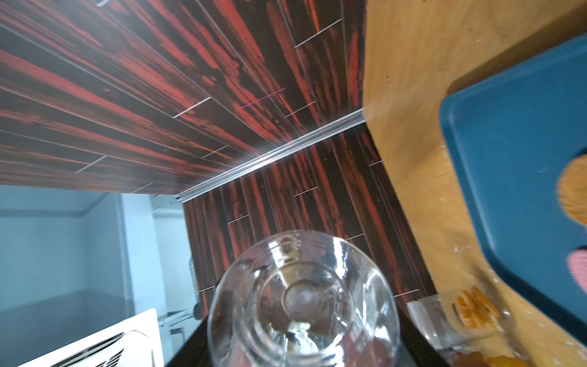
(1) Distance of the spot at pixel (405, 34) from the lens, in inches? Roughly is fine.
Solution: ~12 in.
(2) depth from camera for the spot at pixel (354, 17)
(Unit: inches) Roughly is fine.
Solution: ~17 in.
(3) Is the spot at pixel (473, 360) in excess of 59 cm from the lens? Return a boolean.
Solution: False
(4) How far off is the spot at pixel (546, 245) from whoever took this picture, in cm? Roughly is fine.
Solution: ~18 cm.
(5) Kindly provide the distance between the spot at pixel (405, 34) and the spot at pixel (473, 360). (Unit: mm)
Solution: ~460 mm.
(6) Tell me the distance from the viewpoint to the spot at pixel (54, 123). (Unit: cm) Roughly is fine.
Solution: ~45 cm.
